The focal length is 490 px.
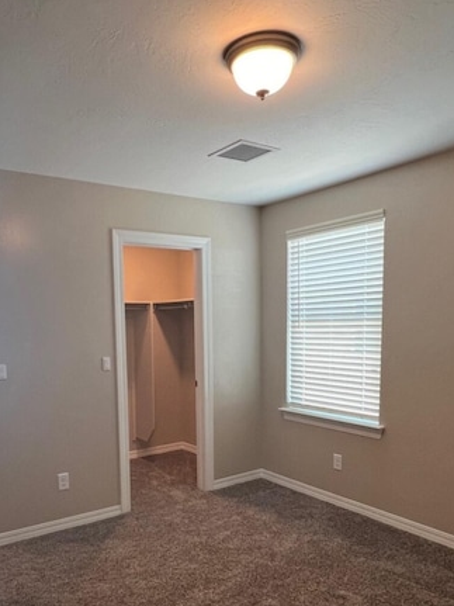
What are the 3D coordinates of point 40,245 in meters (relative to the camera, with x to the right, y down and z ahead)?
(-1.32, -0.38, 3.45)

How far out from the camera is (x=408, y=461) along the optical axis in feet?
11.5

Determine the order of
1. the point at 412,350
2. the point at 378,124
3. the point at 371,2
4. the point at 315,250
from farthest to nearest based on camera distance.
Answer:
the point at 315,250
the point at 412,350
the point at 378,124
the point at 371,2

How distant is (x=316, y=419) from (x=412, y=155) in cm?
207

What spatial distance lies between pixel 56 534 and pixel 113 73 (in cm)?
295

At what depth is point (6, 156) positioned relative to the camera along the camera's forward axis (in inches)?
122

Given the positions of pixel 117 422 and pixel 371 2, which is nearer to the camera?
pixel 371 2

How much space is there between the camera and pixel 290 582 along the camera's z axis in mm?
2707

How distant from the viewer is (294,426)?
439cm

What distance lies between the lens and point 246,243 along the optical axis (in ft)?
15.5

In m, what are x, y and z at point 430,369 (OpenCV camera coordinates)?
(1.35, 0.48, 3.45)

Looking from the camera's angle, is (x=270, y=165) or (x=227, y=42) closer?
(x=227, y=42)

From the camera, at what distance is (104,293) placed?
373 centimetres

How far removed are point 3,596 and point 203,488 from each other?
2112mm

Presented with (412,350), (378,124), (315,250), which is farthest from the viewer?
(315,250)

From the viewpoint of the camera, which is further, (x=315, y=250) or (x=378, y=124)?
(x=315, y=250)

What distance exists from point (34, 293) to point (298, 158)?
1.99 meters

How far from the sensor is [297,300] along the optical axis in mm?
4492

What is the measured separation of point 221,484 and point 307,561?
1507mm

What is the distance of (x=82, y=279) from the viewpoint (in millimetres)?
3629

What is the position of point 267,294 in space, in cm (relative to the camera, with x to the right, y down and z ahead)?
(35, -3, 473)

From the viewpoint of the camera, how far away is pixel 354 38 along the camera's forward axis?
2.09 m

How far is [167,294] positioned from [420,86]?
381 cm
